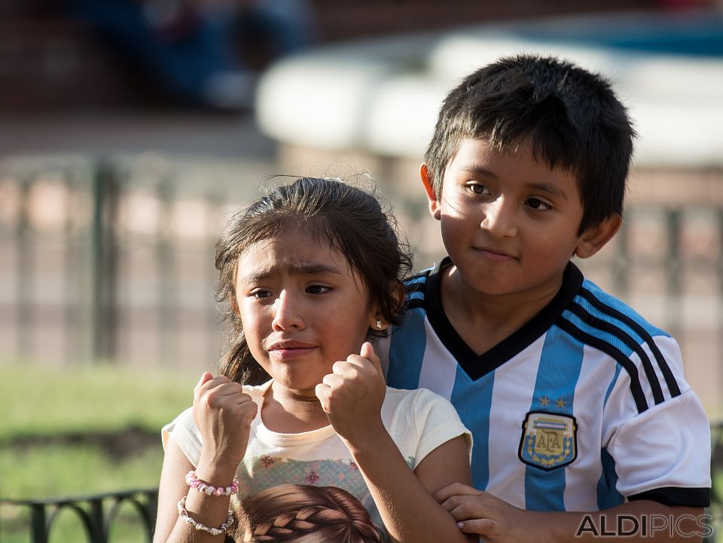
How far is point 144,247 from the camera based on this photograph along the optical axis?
14086 mm

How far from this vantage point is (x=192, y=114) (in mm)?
34719

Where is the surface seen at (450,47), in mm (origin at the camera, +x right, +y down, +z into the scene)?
(811, -2037, 21437)

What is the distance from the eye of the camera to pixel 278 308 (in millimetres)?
4395

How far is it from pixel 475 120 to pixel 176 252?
33.1ft

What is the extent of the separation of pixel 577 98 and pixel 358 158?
13.7 metres

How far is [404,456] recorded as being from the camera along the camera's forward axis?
442 cm

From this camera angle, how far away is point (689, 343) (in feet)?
47.1

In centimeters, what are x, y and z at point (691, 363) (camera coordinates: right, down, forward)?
(193, 54, 1376)

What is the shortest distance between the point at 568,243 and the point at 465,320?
375 mm

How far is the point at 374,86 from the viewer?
62.0 feet

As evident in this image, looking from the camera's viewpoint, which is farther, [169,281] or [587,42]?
[587,42]

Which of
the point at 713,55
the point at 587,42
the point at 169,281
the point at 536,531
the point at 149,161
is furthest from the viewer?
the point at 713,55

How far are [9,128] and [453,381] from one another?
2600 centimetres

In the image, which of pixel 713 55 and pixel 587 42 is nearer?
pixel 587 42

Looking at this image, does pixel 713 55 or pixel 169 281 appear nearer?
pixel 169 281

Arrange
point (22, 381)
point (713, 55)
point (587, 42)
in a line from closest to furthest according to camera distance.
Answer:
point (22, 381), point (587, 42), point (713, 55)

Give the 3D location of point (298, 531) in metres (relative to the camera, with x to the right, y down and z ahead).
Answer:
(-0.12, 0.49, 4.42)

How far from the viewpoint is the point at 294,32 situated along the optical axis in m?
37.2

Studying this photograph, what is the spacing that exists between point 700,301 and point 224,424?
38.7 feet

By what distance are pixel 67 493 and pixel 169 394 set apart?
2.78m

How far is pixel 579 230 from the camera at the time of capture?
15.8 feet

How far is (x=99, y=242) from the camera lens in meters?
13.3
